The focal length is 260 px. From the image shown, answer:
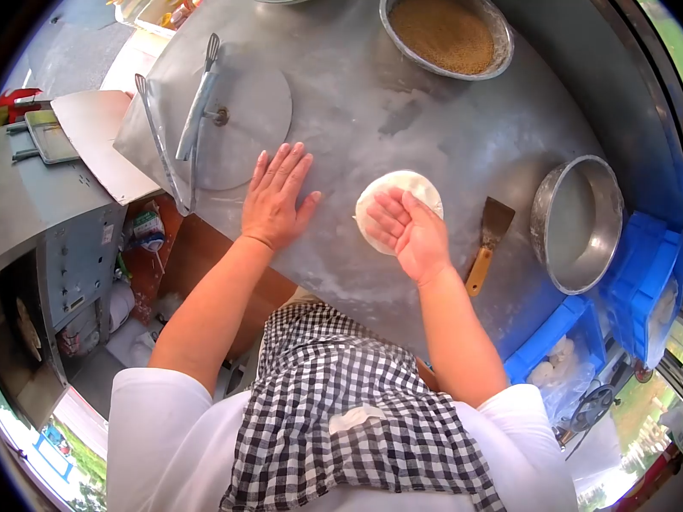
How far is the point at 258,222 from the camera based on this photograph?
0.388 metres

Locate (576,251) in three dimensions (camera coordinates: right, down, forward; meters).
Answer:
(0.527, -0.020, 0.416)

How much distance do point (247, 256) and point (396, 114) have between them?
12.40 inches

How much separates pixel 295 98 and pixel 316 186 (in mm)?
154

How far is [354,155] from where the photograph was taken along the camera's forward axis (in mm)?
396

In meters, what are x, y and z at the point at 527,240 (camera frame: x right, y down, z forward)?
(0.378, -0.038, 0.438)

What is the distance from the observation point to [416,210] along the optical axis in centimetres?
37.3

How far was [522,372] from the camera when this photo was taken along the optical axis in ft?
1.530

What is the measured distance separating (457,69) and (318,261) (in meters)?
0.413

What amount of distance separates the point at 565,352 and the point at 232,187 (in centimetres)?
93.1

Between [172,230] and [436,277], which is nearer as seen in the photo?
[436,277]

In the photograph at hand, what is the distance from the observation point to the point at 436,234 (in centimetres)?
35.3

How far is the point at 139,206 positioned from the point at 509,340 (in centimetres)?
143.8

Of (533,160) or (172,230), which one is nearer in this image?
(533,160)

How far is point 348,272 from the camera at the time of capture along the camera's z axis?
46.4 centimetres

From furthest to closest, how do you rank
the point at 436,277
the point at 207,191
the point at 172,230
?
the point at 172,230
the point at 207,191
the point at 436,277

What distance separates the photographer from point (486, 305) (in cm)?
50.7

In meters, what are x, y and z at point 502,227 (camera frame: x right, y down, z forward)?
(0.301, -0.059, 0.429)

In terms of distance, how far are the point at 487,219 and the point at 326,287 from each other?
32.1 centimetres

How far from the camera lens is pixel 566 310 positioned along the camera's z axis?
1.524ft

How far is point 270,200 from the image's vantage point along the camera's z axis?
377 mm

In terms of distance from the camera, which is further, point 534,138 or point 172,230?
point 172,230

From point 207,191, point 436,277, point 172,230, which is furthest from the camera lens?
point 172,230
